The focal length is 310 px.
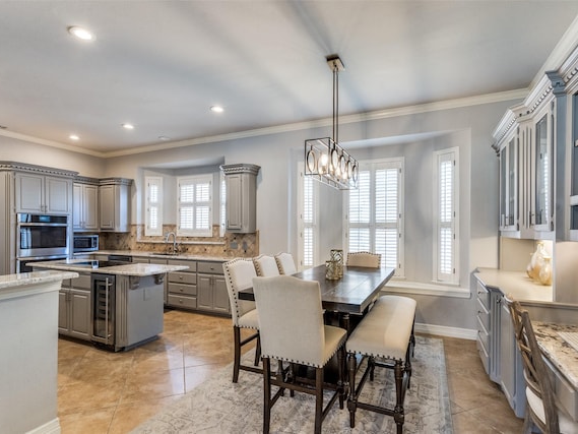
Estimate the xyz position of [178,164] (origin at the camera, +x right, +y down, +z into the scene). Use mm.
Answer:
(-2161, -1036, 6180)

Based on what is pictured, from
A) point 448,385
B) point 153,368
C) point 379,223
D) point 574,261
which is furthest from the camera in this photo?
point 379,223

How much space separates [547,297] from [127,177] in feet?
22.8

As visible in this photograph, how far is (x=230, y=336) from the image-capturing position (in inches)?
161

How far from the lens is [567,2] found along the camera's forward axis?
2094 mm

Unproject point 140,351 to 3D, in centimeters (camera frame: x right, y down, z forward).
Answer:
(-169, 154, 362)

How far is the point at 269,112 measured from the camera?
4.36 m

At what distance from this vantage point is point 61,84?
3552 millimetres

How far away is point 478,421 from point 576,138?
2.07 m

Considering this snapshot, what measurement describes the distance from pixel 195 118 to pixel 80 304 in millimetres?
2862

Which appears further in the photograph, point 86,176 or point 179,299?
point 86,176

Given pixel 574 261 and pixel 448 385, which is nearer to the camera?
pixel 574 261

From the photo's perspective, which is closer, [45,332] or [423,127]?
[45,332]

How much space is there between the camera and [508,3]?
2120mm

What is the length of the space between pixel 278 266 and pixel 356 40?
96.9 inches

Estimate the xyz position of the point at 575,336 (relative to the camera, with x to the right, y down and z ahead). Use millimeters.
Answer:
(1662, 695, 1726)

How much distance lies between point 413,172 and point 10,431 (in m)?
4.64

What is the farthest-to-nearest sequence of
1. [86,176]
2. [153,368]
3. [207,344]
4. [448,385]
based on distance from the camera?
[86,176]
[207,344]
[153,368]
[448,385]

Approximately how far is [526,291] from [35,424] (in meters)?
3.59

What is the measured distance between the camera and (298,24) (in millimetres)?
2425

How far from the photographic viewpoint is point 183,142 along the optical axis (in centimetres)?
590

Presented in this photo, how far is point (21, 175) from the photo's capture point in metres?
5.00

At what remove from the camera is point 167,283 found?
5.40 metres
